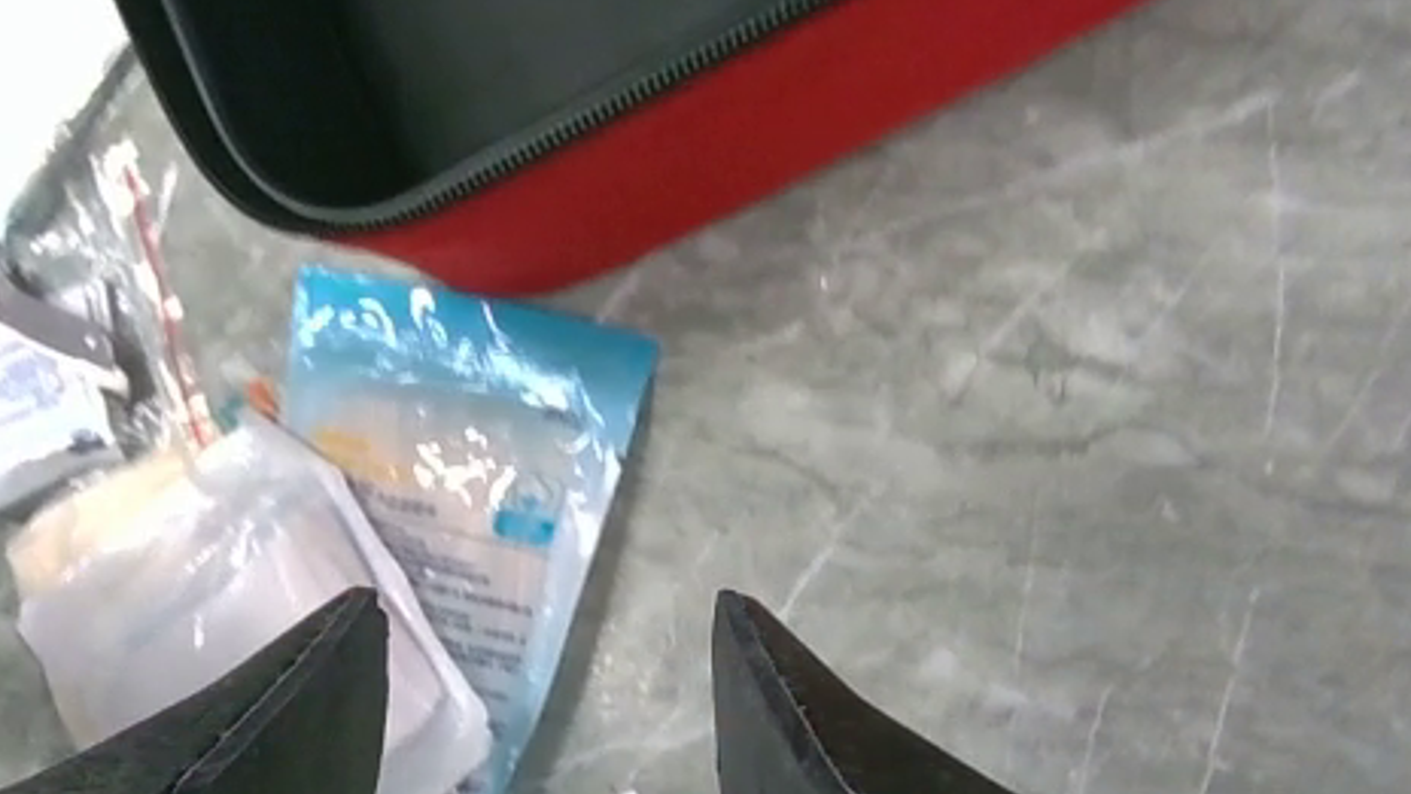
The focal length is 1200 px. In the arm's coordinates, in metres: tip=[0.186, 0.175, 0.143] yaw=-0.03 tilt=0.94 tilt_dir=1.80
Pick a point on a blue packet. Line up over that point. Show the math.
Blue packet: at (475, 415)
Going straight down, the gripper lands at: (767, 559)
Gap right in the image ~ -0.068 m
Gap up in the image ~ 0.034 m
Image right, in the arm's axes = (cos(yaw), sin(yaw)) = (cos(-0.03), sin(-0.03)) = (1.000, -0.030)
Image up, in the arm's axes = (-sin(yaw), cos(yaw)) = (0.030, 1.000)
Move = gap right * image right + gap up * image up = -0.068 * (1.000, -0.030) + 0.034 * (0.030, 1.000) = (-0.067, 0.036) m
Goal = tip + move = (0.186, 0.175) + (-0.067, 0.036) = (0.119, 0.211) m
Distance to move = sqrt((-0.067)**2 + 0.036**2) = 0.076 m
Lined up before the move (within 0.02 m)? 0.076 >= 0.02, so no
